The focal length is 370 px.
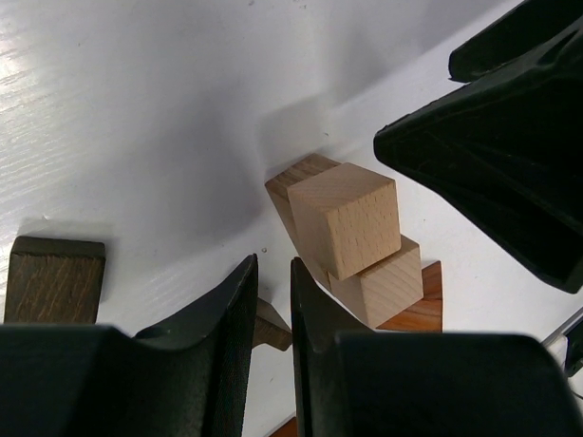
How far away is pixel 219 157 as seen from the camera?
0.160 m

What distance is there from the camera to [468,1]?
193 millimetres

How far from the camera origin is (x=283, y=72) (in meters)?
0.160

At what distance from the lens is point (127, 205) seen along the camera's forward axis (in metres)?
0.149

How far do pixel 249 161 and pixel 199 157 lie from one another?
23mm

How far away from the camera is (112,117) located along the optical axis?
0.135 metres

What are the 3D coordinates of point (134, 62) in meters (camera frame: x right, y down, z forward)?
(-0.057, -0.056, 0.132)

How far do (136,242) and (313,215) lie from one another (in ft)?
0.256

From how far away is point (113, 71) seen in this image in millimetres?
130

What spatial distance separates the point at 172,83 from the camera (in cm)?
14.1

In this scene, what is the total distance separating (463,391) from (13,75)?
5.86 inches

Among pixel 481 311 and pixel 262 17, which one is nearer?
pixel 262 17

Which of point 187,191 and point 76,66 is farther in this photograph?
point 187,191

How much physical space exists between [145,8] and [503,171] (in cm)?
12.8

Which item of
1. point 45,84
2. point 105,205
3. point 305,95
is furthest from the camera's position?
point 305,95

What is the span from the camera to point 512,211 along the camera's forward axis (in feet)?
0.371

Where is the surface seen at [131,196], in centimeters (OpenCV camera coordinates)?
(-6.4, -0.9, 14.8)

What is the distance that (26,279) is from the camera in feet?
0.417

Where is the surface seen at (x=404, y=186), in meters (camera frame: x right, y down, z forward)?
(0.066, -0.019, 0.218)

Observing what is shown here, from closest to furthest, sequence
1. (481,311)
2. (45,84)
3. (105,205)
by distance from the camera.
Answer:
1. (45,84)
2. (105,205)
3. (481,311)

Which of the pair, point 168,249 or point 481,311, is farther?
point 481,311

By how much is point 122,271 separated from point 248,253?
0.058m

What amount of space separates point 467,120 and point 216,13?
99 millimetres
